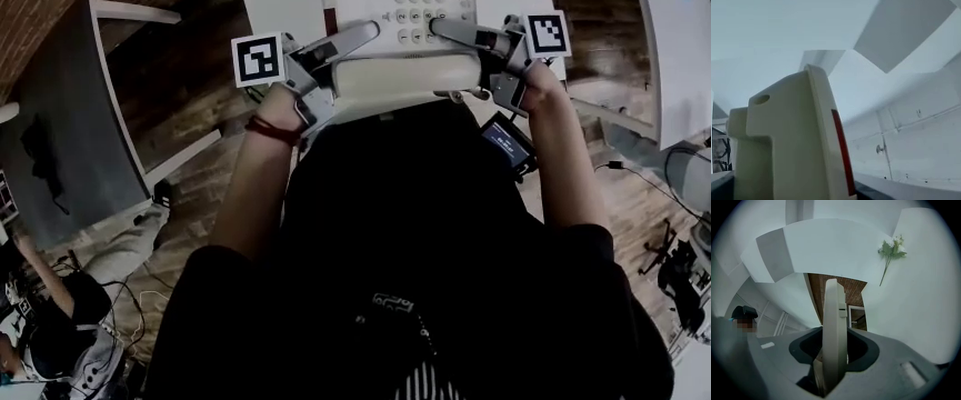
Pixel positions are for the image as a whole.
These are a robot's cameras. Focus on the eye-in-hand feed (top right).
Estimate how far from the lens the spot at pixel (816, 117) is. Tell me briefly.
In this image, the depth of the spot at pixel (816, 117) is roughly 7.4 centimetres.

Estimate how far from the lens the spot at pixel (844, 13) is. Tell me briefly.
In this image, the depth of the spot at pixel (844, 13) is roughly 40.1 centimetres.

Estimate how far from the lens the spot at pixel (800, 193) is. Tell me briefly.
In this image, the depth of the spot at pixel (800, 193) is roughly 6.2 centimetres.

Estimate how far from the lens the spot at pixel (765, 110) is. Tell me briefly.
In this image, the depth of the spot at pixel (765, 110) is roughly 7.9 centimetres.

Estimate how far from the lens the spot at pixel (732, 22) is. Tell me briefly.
In this image, the depth of the spot at pixel (732, 22) is roughly 27.4 centimetres.

